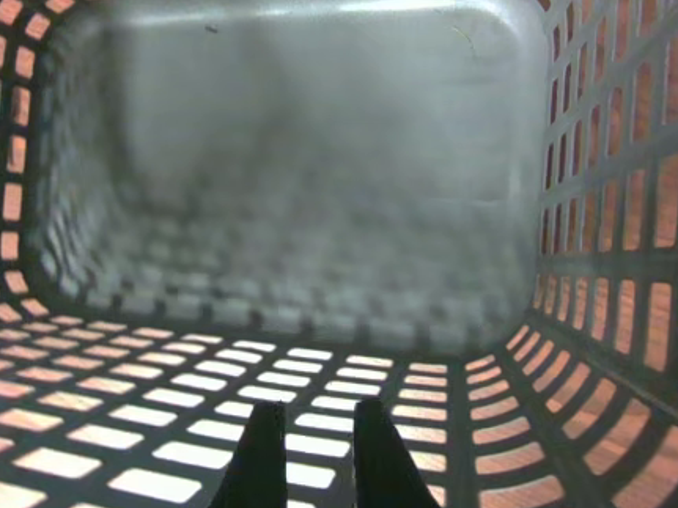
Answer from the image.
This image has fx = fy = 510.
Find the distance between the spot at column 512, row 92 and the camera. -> 30.4 cm.
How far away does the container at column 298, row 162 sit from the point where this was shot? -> 33.7 cm.
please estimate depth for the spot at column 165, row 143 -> 36.0 cm.
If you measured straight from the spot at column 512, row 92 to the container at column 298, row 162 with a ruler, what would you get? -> 13.8 cm.
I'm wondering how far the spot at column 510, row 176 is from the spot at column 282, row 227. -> 14.5 cm.
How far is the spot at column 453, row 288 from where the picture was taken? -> 31.0 cm.
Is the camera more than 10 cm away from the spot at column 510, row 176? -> Yes.
